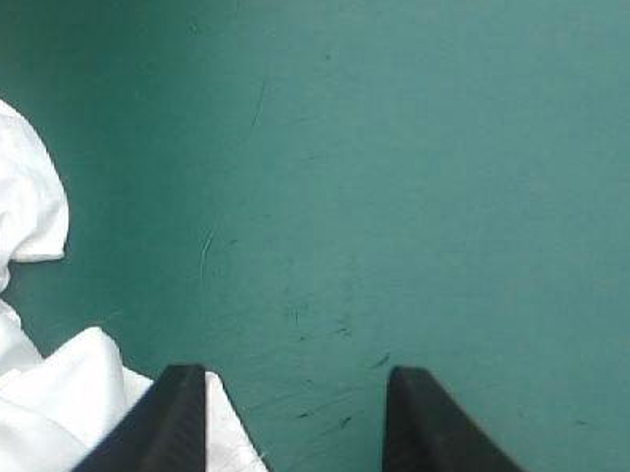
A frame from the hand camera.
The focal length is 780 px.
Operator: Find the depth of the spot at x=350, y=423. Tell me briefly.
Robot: It's about 35.8cm away.
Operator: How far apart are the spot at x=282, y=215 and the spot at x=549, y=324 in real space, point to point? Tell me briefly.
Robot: It's about 13.3cm.
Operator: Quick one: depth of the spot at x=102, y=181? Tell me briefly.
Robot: Depth: 39.7cm.
